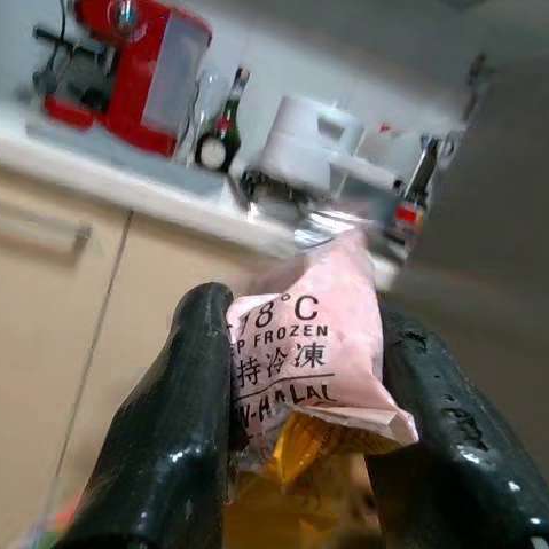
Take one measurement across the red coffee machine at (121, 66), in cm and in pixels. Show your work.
True size ≈ 28.6 cm
Edge pixels: (54, 44), (194, 90)
Size in the image = √((194 - 54)² + (90 - 44)²) = 147 px
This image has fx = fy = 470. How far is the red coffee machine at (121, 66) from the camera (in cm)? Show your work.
Depth = focal length · true size / size in the image = 470 · 28.6 / 147 = 91.4 cm
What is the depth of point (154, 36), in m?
0.838
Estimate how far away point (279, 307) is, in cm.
7.5
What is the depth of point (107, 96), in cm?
100.9
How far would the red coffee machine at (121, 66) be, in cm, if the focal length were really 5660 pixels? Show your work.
Depth = focal length · true size / size in the image = 5660 · 28.6 / 147 = 1101.2 cm
